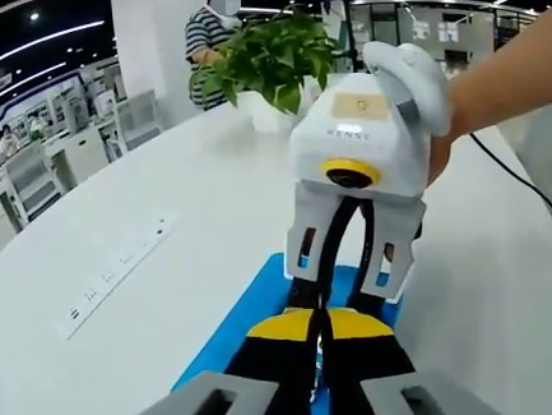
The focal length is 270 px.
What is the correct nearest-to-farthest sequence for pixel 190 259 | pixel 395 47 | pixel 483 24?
pixel 395 47 → pixel 190 259 → pixel 483 24

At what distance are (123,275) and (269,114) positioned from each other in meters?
0.54

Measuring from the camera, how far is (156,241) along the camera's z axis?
0.40 metres

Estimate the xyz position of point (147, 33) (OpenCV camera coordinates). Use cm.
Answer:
(-160.9, -194.7, 241.4)

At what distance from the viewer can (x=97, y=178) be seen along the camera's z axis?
74.7 cm

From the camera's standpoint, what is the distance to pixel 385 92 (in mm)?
107

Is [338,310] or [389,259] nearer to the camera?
[338,310]

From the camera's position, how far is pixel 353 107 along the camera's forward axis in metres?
0.11

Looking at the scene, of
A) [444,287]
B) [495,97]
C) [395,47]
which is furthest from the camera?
[444,287]

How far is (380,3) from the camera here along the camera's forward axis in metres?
4.18

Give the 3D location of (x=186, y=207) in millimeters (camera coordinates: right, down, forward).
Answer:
(-162, 2, 469)

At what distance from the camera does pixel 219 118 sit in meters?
1.03

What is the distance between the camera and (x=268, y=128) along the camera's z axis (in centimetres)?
73.1

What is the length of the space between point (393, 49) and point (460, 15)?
6294mm

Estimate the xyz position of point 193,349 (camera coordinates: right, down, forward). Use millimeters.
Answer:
(-86, 140, 233)

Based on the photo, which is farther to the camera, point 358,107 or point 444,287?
point 444,287

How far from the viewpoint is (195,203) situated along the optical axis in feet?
1.55

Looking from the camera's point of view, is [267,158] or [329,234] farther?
[267,158]

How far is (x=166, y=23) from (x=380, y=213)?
3.38 meters

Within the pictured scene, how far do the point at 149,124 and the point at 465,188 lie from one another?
2.65 metres

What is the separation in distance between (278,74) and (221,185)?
0.30 metres

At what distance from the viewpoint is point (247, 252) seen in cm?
34.1

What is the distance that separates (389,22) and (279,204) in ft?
19.84
